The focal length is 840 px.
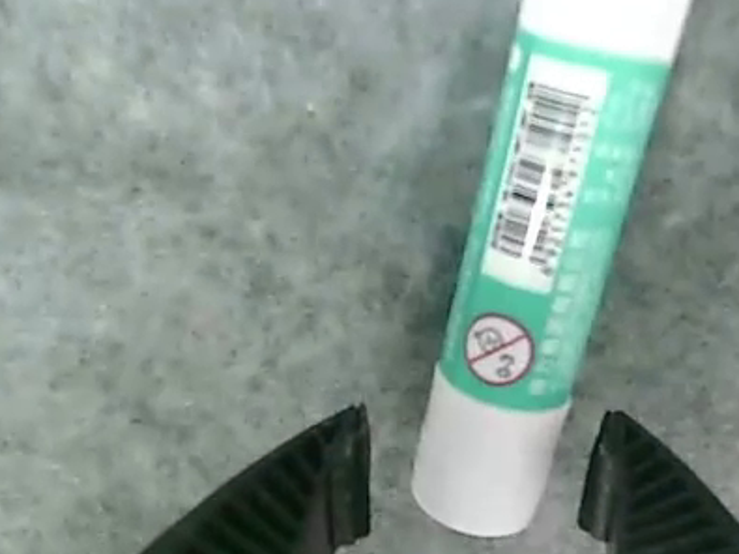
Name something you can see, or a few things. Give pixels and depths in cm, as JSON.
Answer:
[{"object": "glue stick", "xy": [556, 214], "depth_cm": 11.0}]

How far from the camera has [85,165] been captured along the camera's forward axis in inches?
5.11

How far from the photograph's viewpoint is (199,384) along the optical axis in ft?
0.460

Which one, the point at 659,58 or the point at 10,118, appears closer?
the point at 659,58

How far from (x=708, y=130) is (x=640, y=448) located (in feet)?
0.156

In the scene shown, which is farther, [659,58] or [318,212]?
[318,212]

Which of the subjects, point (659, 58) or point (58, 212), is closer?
point (659, 58)

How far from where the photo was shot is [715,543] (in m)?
0.097

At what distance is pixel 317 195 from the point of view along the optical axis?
0.128m

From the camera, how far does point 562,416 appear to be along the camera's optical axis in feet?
0.413

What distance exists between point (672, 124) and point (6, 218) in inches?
3.95

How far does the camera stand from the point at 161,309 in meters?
0.136

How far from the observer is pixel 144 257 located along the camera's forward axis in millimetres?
134

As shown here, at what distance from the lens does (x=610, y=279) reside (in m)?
0.129

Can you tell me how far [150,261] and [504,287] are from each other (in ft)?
0.182

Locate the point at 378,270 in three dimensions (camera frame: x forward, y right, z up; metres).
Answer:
(0.131, 0.001, 0.001)

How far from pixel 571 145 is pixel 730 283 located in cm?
4.1

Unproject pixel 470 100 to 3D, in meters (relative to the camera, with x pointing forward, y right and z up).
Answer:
(0.122, 0.015, 0.026)
